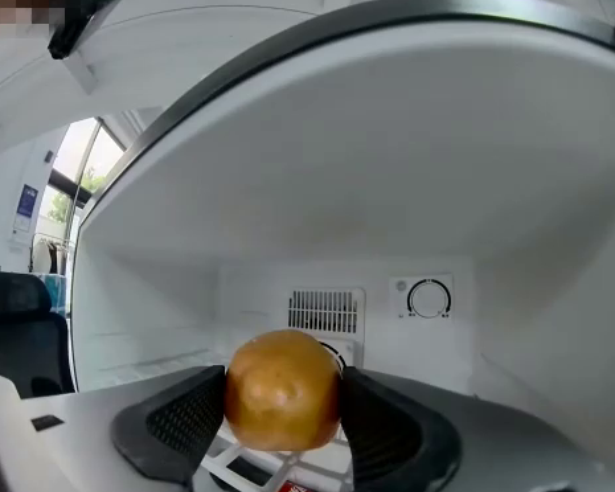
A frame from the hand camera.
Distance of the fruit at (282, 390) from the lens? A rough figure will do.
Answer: about 7 cm
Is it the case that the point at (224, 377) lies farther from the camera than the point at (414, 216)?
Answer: no
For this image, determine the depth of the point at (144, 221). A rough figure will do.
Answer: about 11 cm
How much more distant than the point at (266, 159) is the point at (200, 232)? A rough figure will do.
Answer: about 7 cm
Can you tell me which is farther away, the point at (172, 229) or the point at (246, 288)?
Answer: the point at (246, 288)
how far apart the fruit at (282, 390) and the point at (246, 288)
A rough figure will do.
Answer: about 22 cm
